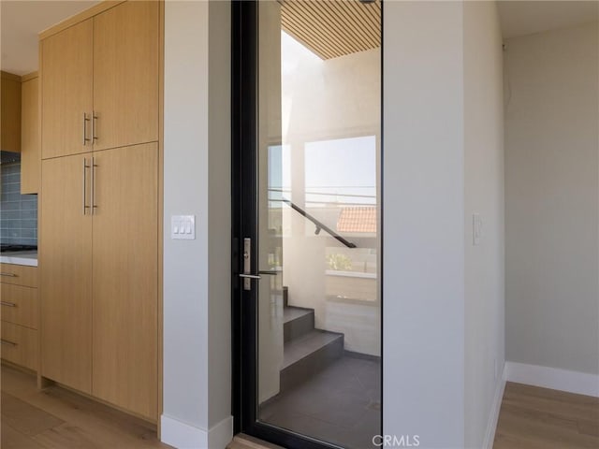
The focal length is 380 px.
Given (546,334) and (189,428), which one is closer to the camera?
(189,428)

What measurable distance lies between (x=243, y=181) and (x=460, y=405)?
1.46 m

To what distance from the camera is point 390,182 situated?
5.01 ft

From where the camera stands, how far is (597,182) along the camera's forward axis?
8.98 ft

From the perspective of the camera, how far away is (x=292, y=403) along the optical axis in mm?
2020

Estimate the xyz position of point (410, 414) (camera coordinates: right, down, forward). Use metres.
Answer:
(0.43, 0.74, 1.49)

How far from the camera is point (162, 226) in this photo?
214 cm

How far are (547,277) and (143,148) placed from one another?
2.98 metres

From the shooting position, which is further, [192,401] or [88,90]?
[88,90]

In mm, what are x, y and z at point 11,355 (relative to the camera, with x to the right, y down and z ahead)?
(-2371, 1083, 3156)

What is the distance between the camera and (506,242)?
3.04m

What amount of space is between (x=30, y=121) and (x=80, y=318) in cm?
220

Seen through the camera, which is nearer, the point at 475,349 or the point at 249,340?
the point at 475,349

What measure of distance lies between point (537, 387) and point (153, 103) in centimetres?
332

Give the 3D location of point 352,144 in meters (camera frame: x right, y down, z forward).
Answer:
(0.25, -0.38, 1.82)

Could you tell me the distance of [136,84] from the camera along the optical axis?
227 cm

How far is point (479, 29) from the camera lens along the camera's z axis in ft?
5.91

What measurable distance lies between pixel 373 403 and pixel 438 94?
4.48 ft

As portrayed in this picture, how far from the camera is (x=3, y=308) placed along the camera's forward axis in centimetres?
325

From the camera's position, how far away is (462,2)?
1400 mm

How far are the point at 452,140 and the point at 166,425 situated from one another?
203 centimetres

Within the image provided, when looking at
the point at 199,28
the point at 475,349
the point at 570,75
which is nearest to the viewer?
the point at 475,349

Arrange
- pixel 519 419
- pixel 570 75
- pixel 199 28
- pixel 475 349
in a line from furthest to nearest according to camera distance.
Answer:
pixel 570 75, pixel 519 419, pixel 199 28, pixel 475 349
